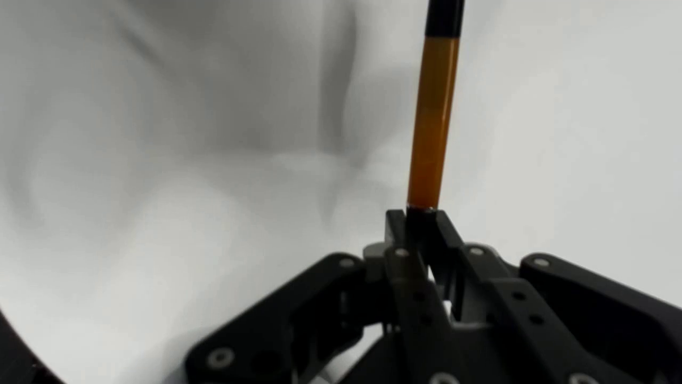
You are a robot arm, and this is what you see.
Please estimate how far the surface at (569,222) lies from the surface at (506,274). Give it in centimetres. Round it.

About 21 centimetres apart.

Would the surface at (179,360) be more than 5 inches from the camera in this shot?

yep

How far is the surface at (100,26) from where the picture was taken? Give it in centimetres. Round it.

It's about 17 centimetres away.

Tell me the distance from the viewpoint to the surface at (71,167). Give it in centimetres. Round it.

Looks like 20 centimetres.

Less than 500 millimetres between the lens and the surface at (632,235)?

yep

